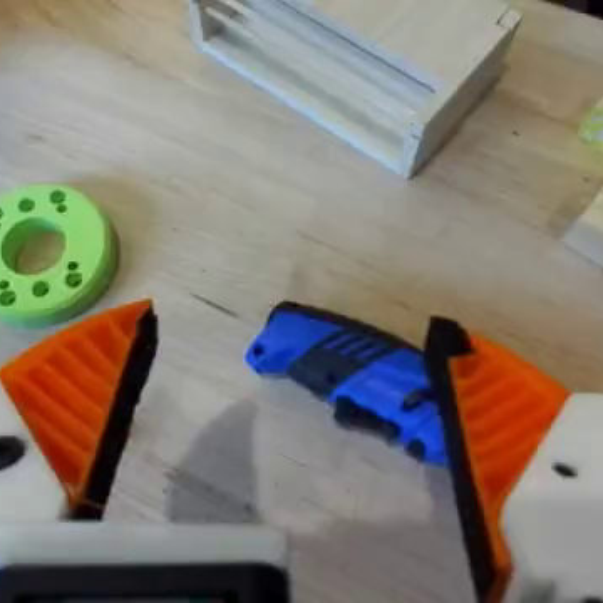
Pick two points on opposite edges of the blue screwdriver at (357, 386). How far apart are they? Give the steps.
Real size ≈ 5.1 cm
Endpoints: (340, 421), (384, 332)
Apparent size = sqrt((384 - 340)^2 + (421 - 332)^2) = 99 px
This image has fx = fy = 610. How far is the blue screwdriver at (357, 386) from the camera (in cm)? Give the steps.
Depth = focal length * real size / apparent size = 610 * 5.1 / 99 = 31.4 cm
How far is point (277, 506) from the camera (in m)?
0.320
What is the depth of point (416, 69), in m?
0.364
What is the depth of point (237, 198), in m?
0.391
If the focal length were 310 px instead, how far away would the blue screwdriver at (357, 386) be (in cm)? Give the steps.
Depth = focal length * real size / apparent size = 310 * 5.1 / 99 = 16.0 cm
